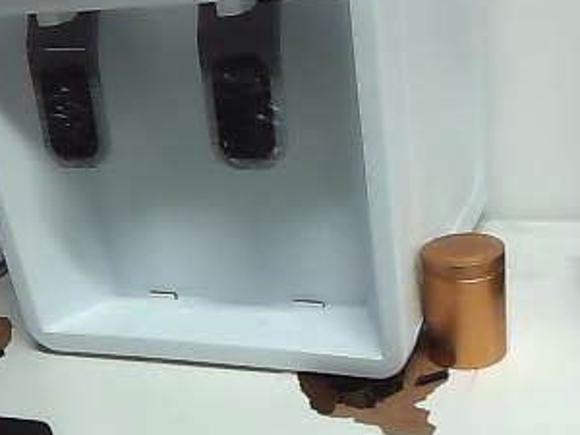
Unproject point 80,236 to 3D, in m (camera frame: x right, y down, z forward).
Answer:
(-0.131, 0.013, 0.558)

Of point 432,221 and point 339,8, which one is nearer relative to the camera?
point 339,8

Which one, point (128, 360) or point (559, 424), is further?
point (128, 360)

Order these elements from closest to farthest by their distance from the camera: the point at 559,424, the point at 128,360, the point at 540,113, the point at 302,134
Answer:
1. the point at 559,424
2. the point at 302,134
3. the point at 128,360
4. the point at 540,113

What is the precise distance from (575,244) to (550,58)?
128 mm

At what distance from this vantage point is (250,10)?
42.4 centimetres

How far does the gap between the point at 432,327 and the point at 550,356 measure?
6.7cm

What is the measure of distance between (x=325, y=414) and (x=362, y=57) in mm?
182

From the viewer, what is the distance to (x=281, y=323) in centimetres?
51.6

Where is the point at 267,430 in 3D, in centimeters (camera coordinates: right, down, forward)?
(-1.2, 11.0, 44.7)

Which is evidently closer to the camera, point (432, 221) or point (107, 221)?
point (432, 221)

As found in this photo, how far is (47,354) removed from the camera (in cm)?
56.0

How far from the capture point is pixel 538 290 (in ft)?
1.795

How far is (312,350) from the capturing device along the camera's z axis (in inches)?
19.07

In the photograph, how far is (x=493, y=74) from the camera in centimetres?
62.3

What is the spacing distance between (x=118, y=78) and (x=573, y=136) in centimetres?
31.8

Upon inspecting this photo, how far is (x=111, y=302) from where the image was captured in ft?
1.887

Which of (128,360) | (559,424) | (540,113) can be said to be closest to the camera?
(559,424)

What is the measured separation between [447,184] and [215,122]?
15.8 centimetres

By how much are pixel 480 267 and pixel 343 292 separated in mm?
94

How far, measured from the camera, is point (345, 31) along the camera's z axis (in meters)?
0.438

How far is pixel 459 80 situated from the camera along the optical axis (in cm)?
54.3

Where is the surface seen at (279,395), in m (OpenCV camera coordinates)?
(-0.006, 0.098, 0.477)
